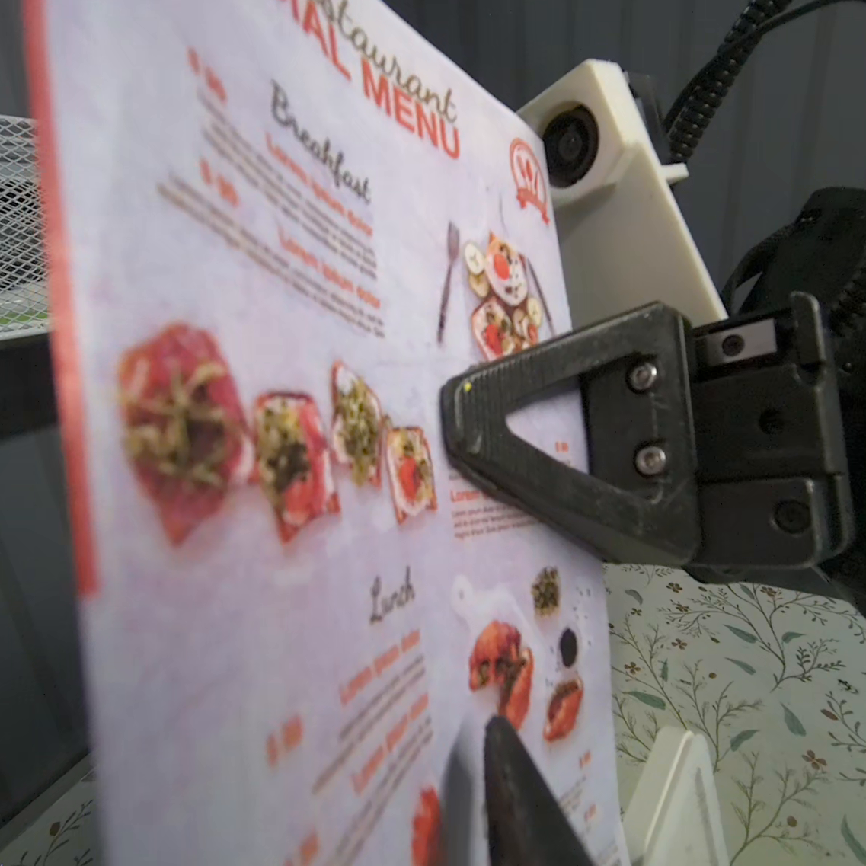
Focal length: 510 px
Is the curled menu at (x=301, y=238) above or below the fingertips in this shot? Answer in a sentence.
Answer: The curled menu at (x=301, y=238) appears above the fingertips in the shot.
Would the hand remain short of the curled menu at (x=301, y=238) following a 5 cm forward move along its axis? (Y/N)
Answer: N
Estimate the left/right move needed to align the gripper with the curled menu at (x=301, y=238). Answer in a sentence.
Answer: The horizontal offset in the image from the tool tip to the curled menu at (x=301, y=238) is 1.5 cm left.
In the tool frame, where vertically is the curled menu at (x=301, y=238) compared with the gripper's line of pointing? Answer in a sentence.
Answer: For the arm to point straight at the curled menu at (x=301, y=238), its up/down shift in the gripper's own frame is 8.0 cm up.
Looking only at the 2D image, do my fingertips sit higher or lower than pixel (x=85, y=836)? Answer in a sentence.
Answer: The fingertips are higher in the 2D image.
